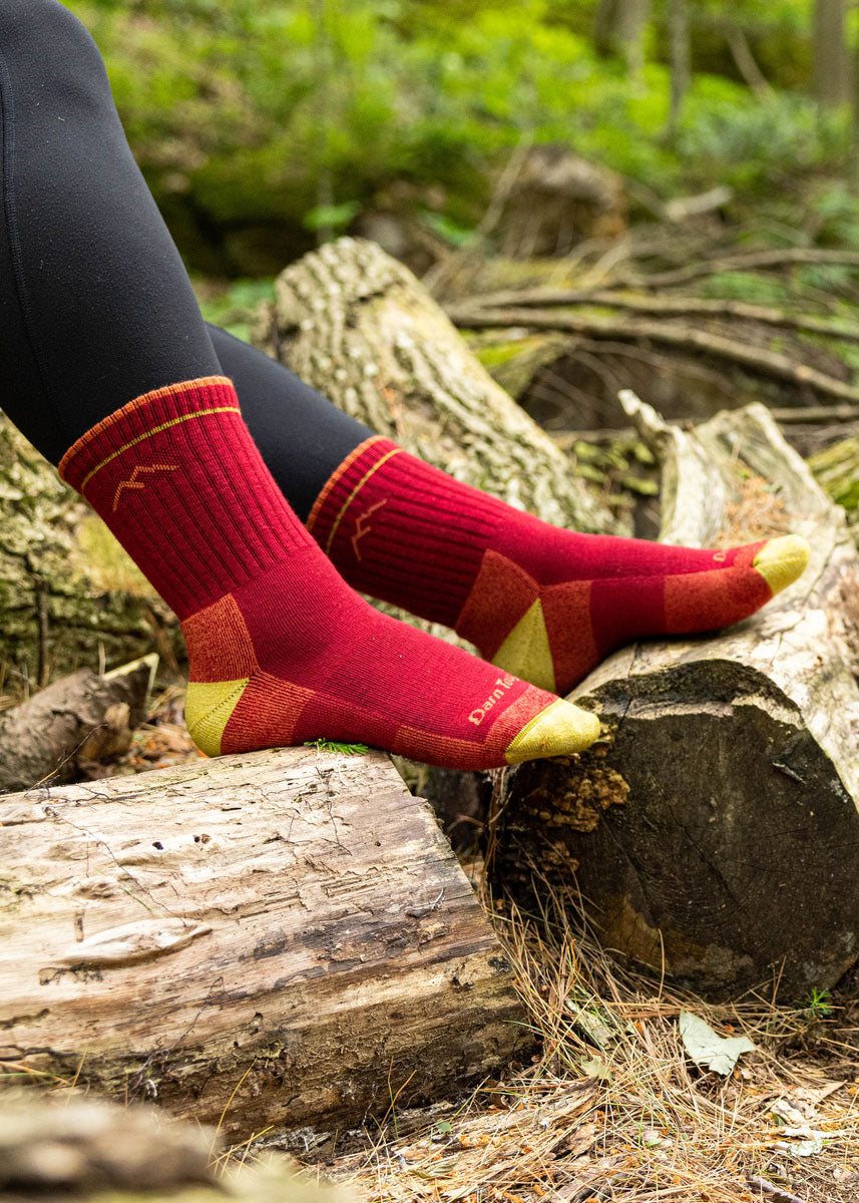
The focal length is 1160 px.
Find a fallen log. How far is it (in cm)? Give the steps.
Location: (415, 379)
Endpoints: (286, 271), (606, 530)
Span in the image = sqrt((606 - 286)^2 + (530 - 271)^2) = 412 px
True span ≈ 36.1 cm
Distance = focal length * true span / span in the image = 1160 * 36.1 / 412 = 101.6 cm
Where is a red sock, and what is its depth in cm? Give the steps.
Location: (288, 606)
Endpoints: (85, 435), (500, 764)
Span in the image = sqrt((500 - 85)^2 + (764 - 435)^2) = 530 px
True span ≈ 29.1 cm
Distance = focal length * true span / span in the image = 1160 * 29.1 / 530 = 63.7 cm
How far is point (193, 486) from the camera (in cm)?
61.7
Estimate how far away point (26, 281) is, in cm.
59.0
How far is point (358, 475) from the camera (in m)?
0.736
